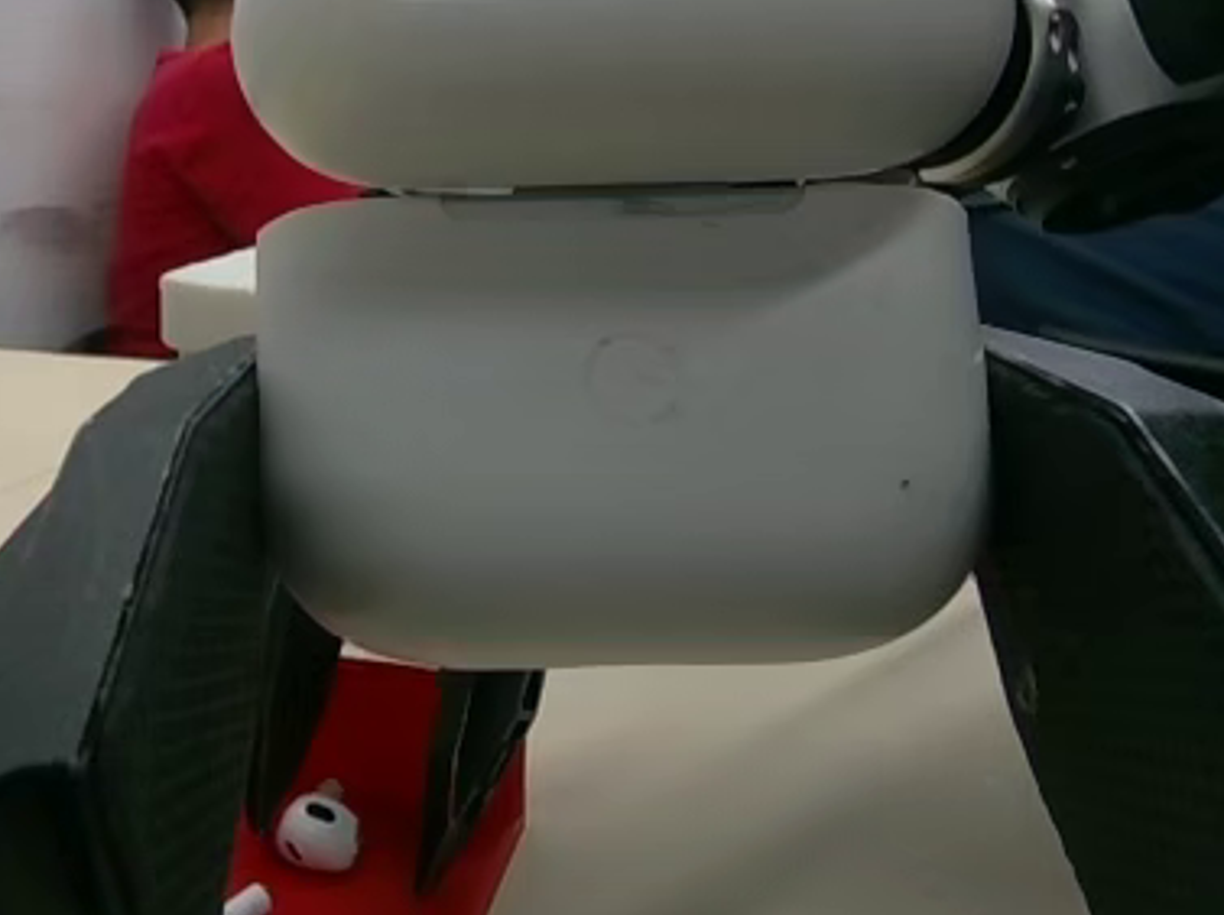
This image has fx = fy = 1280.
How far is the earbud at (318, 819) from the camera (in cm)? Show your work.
Actual span: about 1.7 cm
Endpoints: (318, 786), (318, 871)
Span in pixels = 871 - 786 = 85 px
Distance from the camera = focal length * actual span / span in pixels = 1280 * 1.7 / 85 = 25.6 cm
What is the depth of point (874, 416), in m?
0.083
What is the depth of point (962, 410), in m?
0.084
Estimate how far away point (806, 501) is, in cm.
8.2
